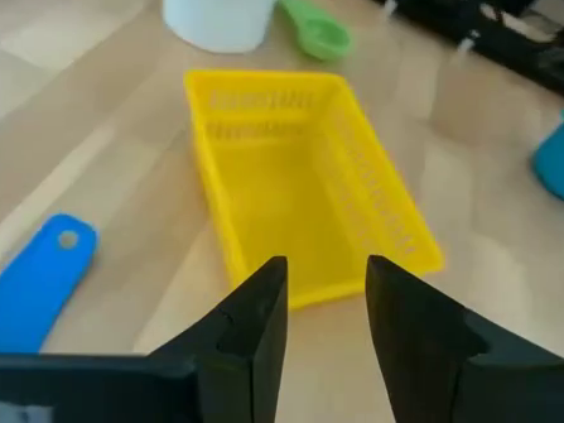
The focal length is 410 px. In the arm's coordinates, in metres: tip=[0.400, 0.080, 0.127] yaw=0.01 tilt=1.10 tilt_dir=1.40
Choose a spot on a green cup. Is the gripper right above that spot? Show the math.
Green cup: at (314, 32)
Where the gripper would land: (223, 400)
Gap right in the image ≈ 0.048 m
Gap up in the image ≈ 0.327 m
Image right, in the arm's axes = (cos(yaw), sin(yaw)) = (cos(0.01), sin(0.01)) = (1.000, 0.010)
Image up, in the arm's axes = (-sin(yaw), cos(yaw)) = (-0.010, 1.000)
Move = gap right × image right + gap up × image up = 0.048 × (1.000, 0.010) + 0.327 × (-0.010, 1.000) = (0.045, 0.327) m
Goal = tip + move = (0.400, 0.080) + (0.045, 0.327) = (0.445, 0.407) m
Distance to move = √(0.045² + 0.327²) = 0.330 m
Lined up (within 0.02 m)? 0.330 ≥ 0.02, so no
